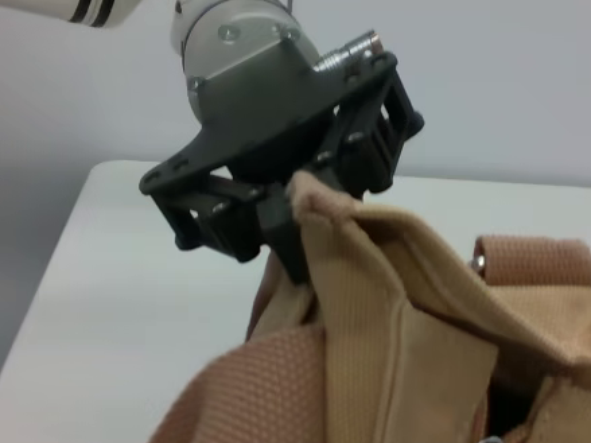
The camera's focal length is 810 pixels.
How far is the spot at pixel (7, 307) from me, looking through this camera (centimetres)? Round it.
94 centimetres.
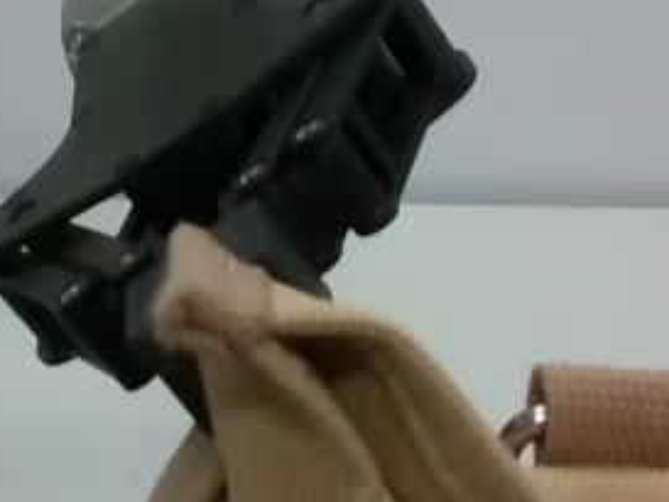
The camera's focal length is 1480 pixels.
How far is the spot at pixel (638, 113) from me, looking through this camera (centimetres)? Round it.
85 centimetres.
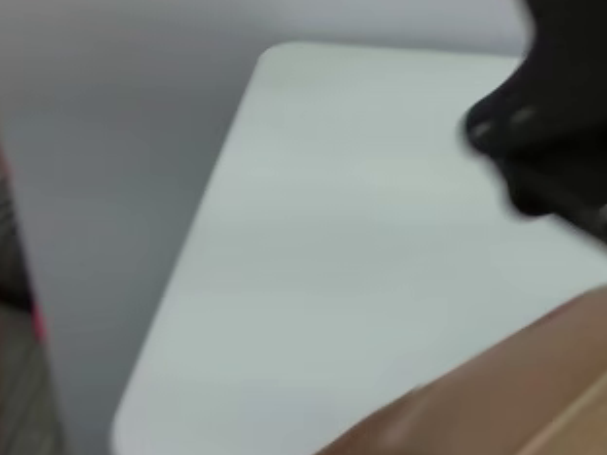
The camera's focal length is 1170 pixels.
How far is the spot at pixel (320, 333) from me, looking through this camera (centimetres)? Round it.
57 centimetres.
